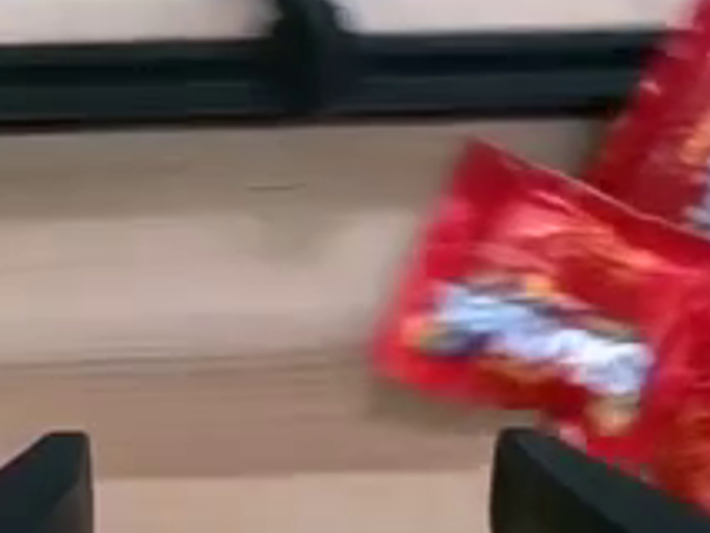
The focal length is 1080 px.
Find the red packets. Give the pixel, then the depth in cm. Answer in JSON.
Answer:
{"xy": [625, 308], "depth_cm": 29.0}

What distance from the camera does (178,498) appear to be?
28.3 cm

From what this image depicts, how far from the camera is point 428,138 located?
309 mm

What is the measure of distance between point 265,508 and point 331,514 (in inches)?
0.70

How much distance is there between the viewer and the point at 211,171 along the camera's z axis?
11.81 inches

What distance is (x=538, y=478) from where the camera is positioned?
3.80 inches

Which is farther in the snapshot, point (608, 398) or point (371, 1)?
point (371, 1)

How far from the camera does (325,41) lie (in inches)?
10.78

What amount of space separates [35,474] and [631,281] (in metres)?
0.225

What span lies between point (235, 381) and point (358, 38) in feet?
0.316

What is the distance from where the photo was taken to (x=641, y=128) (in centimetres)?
29.8

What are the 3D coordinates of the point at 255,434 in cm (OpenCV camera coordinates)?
(-2.7, 4.5, 28.8)

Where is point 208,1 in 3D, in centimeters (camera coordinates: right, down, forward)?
(-4.1, -7.3, 29.7)

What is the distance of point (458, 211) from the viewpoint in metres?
0.302

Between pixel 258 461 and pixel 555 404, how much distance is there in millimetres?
79

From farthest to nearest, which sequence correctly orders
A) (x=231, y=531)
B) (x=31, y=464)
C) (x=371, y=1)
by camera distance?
(x=371, y=1)
(x=231, y=531)
(x=31, y=464)

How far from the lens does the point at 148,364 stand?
0.945 ft

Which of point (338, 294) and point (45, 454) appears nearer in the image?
point (45, 454)
